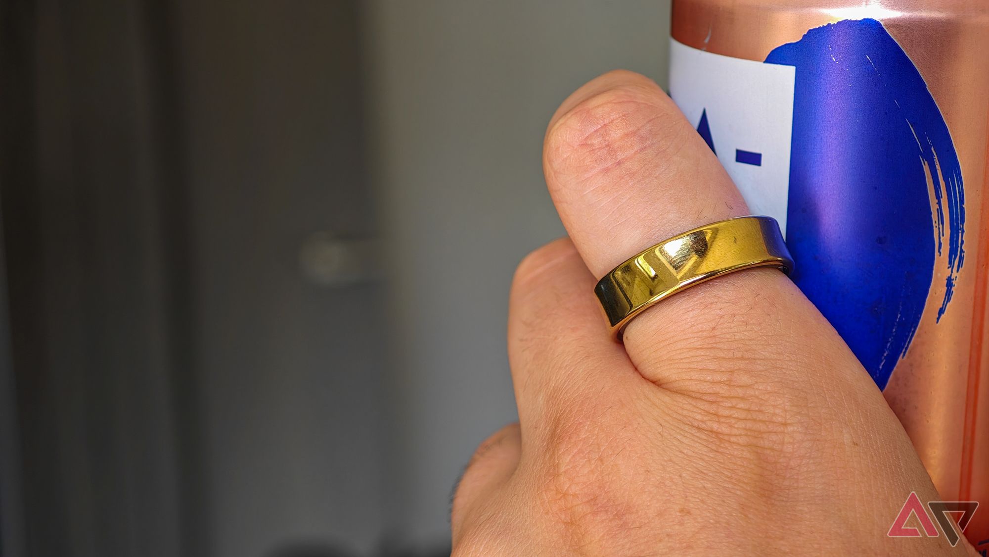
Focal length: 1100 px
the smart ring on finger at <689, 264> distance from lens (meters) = 0.12
